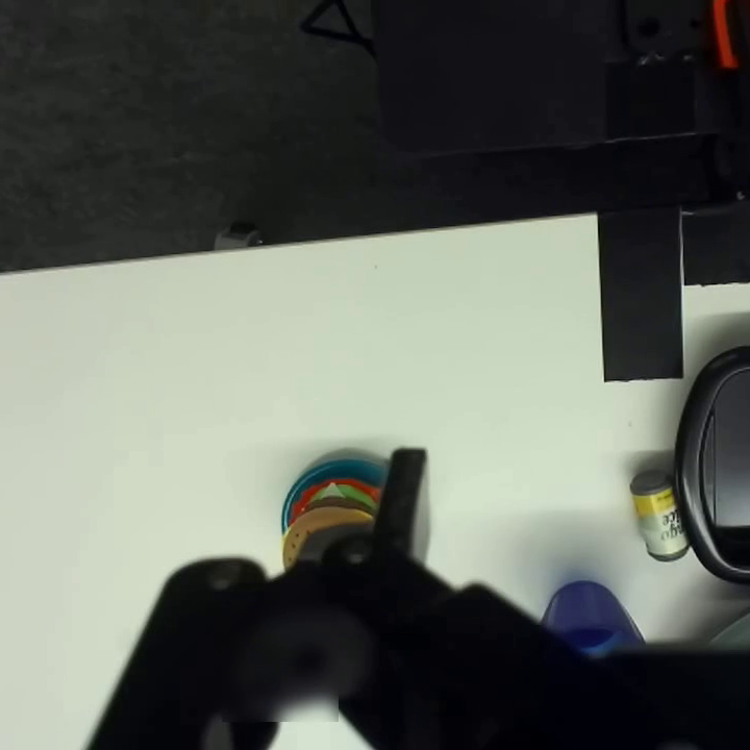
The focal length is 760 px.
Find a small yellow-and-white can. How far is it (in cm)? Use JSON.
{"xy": [660, 517], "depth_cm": 48.8}
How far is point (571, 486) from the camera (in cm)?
51.8
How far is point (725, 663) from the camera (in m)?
0.095
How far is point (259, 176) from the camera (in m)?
1.291
